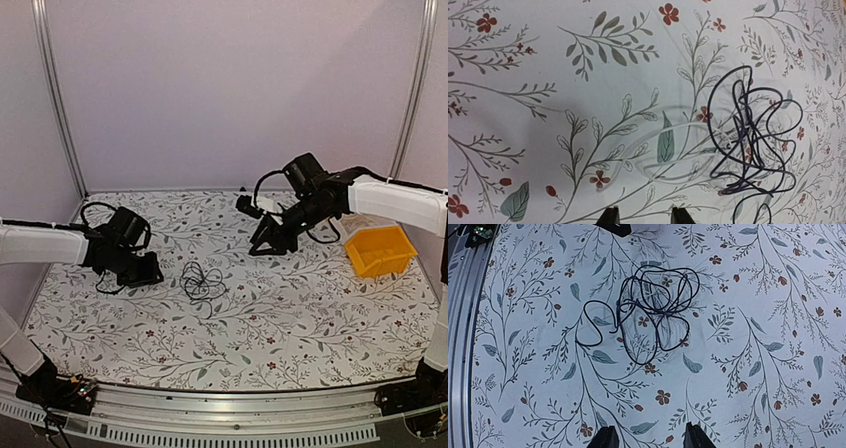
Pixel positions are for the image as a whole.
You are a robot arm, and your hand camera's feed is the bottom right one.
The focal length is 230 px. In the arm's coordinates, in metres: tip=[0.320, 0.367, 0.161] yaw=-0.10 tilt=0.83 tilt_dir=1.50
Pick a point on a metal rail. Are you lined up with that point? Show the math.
Metal rail: at (453, 327)
Spot straight below the gripper: (654, 419)
Gap right in the picture ~ -0.338 m
Gap up in the picture ~ 0.118 m
Picture right, in the arm's axes = (cos(yaw), sin(yaw)) = (cos(-0.10), sin(-0.10)) = (0.995, -0.100)
Picture up, in the arm's axes = (-sin(yaw), cos(yaw)) = (0.100, 0.995)
Move = gap right * picture right + gap up * picture up = -0.338 * (0.995, -0.100) + 0.118 * (0.100, 0.995) = (-0.325, 0.151) m
New position = tip + move = (0.320, 0.367) + (-0.325, 0.151) = (-0.005, 0.518) m
Length of the move = sqrt((-0.325)**2 + 0.151**2) = 0.358 m
Lined up (within 0.02 m)? 0.358 >= 0.02, so no
